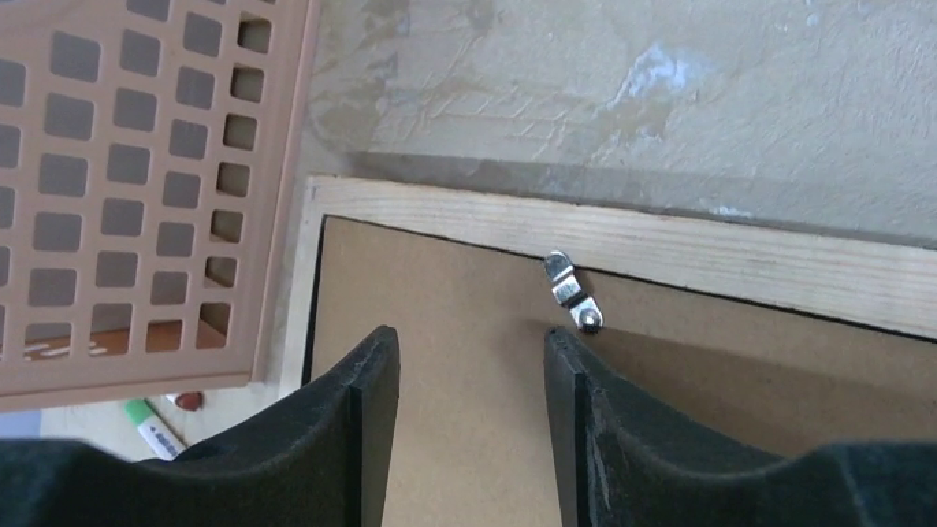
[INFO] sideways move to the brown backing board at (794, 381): 2.6in right
